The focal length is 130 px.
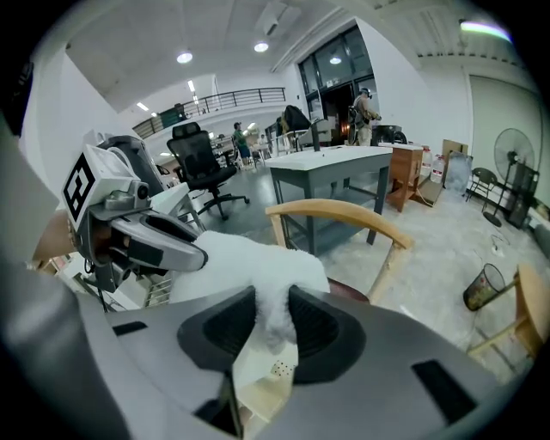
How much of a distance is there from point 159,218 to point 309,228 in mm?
552

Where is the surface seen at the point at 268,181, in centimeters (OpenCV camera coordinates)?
(-9.4, -74.7, 224.1)

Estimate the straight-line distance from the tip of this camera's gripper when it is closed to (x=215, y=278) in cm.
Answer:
5.2

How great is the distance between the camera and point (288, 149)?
2.770 meters

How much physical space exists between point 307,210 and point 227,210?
4.322 ft

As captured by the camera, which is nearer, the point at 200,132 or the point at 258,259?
the point at 258,259

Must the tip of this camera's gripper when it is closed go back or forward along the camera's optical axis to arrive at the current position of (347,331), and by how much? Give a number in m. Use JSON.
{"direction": "back", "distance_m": 0.061}

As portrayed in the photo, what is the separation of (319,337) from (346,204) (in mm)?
307

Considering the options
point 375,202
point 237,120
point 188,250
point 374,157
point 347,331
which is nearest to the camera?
point 347,331

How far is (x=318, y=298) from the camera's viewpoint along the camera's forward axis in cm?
7.8

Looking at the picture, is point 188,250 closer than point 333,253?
Yes

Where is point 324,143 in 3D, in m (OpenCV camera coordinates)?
(0.691, -1.105, 1.545)

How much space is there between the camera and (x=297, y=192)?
1.568 m

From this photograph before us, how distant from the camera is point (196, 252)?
108 millimetres

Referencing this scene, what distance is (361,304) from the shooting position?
0.063 meters

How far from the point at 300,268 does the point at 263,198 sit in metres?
1.529

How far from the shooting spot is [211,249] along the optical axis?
12.6cm

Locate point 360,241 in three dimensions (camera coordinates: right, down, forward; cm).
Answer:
(77.7, 16.2, 103.5)

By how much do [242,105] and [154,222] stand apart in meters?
6.901

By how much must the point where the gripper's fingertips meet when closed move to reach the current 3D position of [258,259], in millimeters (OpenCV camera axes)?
(-8, -19, 13)

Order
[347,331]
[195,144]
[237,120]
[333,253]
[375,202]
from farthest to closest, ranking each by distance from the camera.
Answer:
1. [237,120]
2. [195,144]
3. [333,253]
4. [375,202]
5. [347,331]

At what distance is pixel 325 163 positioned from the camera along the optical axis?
0.435 metres

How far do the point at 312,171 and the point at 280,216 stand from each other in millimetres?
198

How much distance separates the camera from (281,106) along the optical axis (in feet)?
16.551

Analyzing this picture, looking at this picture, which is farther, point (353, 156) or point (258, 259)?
point (353, 156)

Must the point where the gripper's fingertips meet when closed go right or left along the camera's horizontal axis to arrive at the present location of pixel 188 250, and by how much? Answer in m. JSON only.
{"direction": "left", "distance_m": 0.069}

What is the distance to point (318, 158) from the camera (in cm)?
42.5
